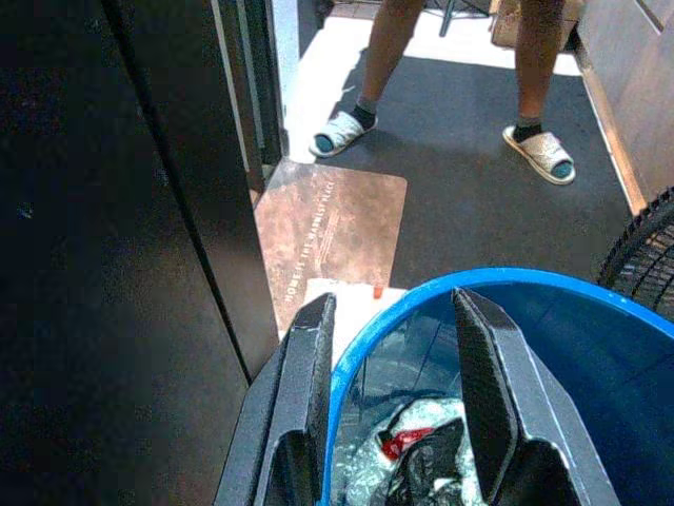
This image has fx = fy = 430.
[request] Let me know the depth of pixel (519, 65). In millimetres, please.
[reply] 1139 mm.
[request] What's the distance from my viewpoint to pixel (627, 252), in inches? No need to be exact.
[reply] 16 in.
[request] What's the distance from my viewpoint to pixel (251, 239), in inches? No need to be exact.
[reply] 17 in.
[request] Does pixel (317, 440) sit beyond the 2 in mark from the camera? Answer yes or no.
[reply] Yes.
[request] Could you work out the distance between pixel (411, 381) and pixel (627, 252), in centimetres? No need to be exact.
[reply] 24 cm.
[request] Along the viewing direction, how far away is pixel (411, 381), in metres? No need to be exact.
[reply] 0.44 m.
